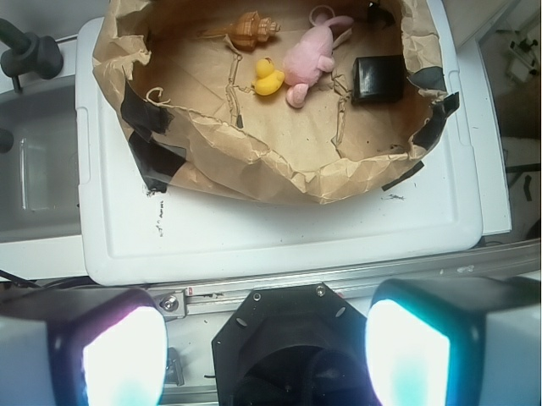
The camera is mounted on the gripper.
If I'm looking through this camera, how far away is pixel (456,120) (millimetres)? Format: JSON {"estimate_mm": 279}
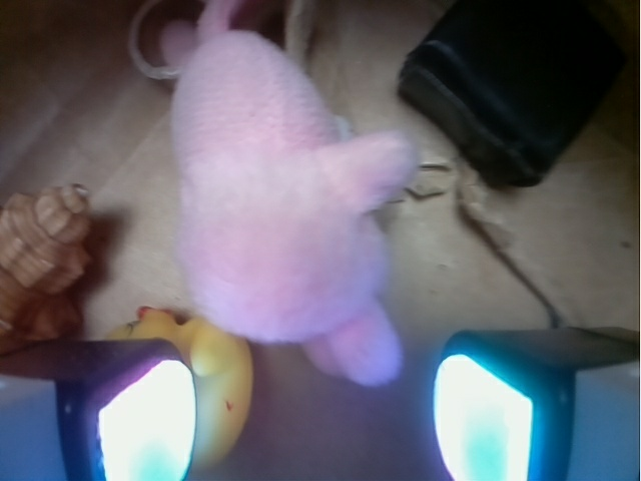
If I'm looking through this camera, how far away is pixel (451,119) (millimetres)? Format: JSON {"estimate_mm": 82}
